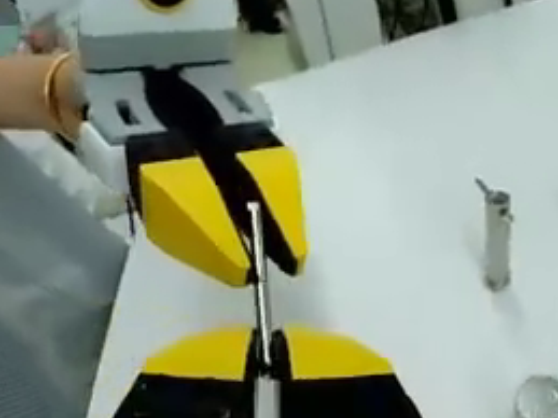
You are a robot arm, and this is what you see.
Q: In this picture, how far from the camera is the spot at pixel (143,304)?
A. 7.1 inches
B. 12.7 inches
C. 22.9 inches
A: B
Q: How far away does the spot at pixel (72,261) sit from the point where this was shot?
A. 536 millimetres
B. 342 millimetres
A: B
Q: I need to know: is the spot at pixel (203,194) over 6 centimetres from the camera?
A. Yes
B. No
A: A
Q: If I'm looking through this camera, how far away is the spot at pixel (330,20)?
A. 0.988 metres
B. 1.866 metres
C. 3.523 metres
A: B
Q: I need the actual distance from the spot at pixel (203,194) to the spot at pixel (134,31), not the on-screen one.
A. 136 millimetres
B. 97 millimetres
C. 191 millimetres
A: B
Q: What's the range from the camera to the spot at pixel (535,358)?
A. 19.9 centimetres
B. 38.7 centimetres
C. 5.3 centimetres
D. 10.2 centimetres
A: A
